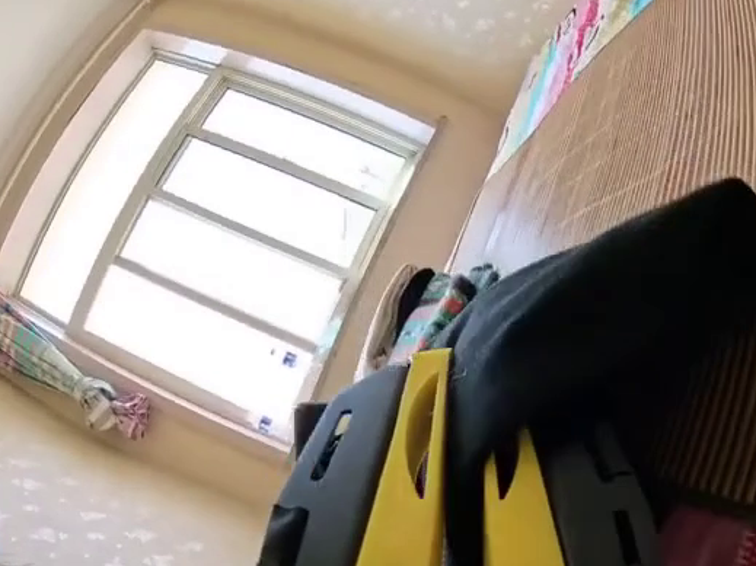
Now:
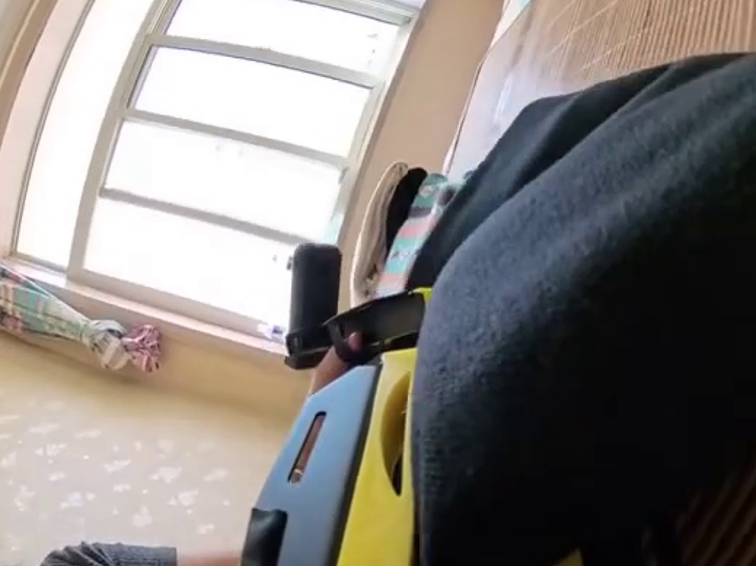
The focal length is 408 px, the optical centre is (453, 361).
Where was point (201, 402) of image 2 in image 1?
[181, 479]
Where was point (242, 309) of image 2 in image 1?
[234, 397]
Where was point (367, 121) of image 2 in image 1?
[371, 238]
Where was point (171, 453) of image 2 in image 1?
[148, 517]
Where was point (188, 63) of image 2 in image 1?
[217, 158]
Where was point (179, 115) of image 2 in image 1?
[202, 204]
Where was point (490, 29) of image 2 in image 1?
[486, 166]
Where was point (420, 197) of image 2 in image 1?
[428, 291]
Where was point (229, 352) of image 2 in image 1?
[216, 435]
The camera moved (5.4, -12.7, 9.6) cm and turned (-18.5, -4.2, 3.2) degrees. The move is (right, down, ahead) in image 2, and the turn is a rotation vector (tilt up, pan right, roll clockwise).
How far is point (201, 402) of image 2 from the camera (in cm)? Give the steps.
Same point in image 1: (181, 479)
Lens distortion: too large to triangulate
Depth by eye: about 165.2 cm
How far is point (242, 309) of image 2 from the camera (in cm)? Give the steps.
Same point in image 1: (234, 397)
Lens distortion: too large to triangulate
Depth by eye: about 179.5 cm
